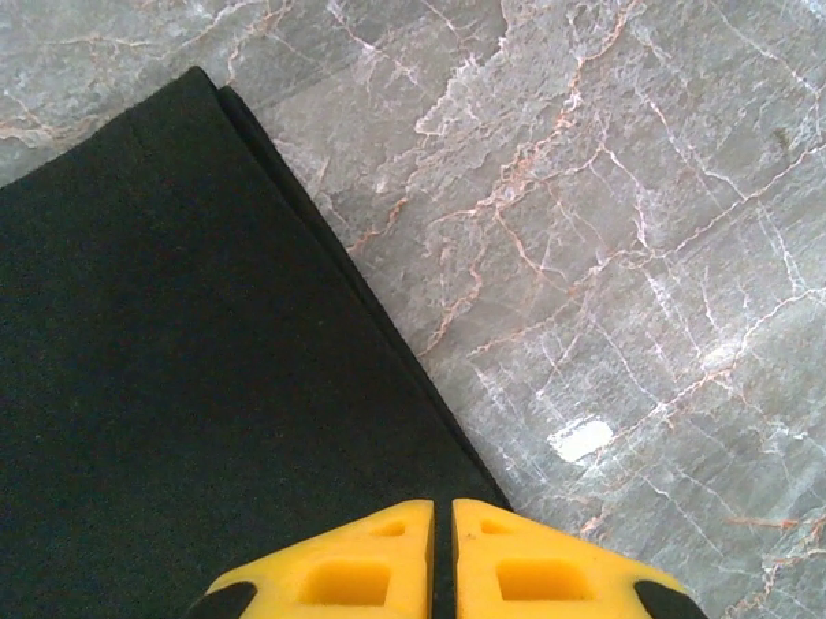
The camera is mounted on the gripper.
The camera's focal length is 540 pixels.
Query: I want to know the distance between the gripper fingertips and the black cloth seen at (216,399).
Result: about 2.2in
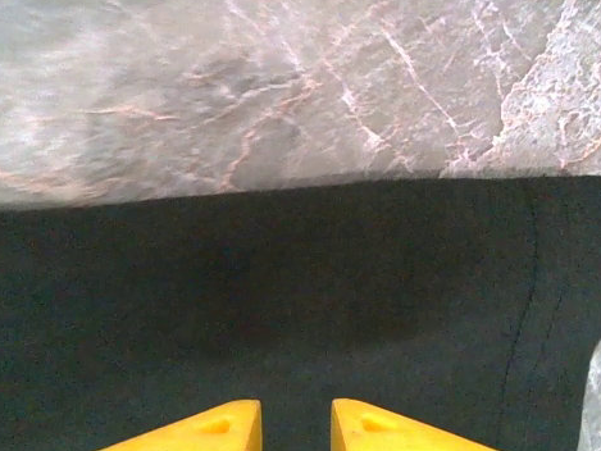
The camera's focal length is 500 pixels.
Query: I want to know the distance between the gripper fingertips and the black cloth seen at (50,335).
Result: about 2.3in
